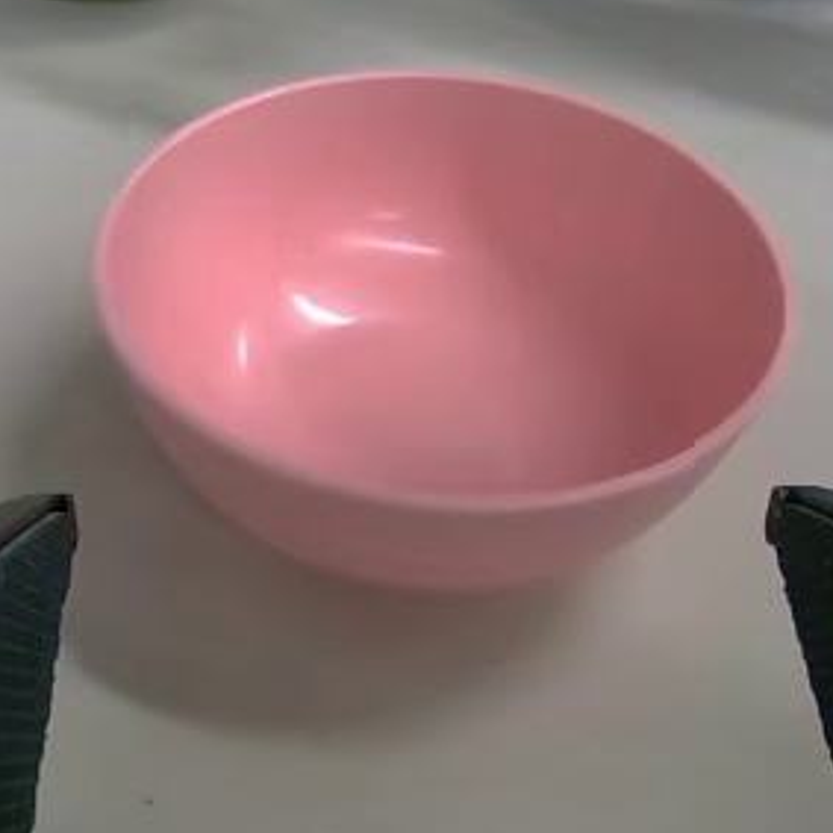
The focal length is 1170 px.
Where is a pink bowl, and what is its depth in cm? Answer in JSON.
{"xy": [445, 328], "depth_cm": 27.5}
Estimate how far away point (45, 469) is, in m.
0.25
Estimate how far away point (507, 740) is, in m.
0.21
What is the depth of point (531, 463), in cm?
24.8
